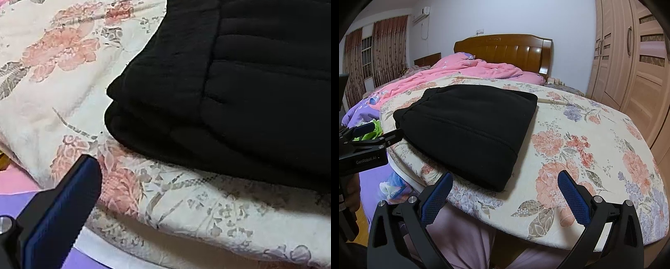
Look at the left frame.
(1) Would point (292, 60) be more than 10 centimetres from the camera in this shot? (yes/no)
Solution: Yes.
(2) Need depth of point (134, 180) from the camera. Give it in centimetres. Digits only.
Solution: 21.5
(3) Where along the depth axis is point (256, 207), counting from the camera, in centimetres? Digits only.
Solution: 18.1
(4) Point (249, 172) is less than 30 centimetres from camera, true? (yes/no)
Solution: Yes.
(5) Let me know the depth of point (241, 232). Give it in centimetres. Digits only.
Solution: 17.6
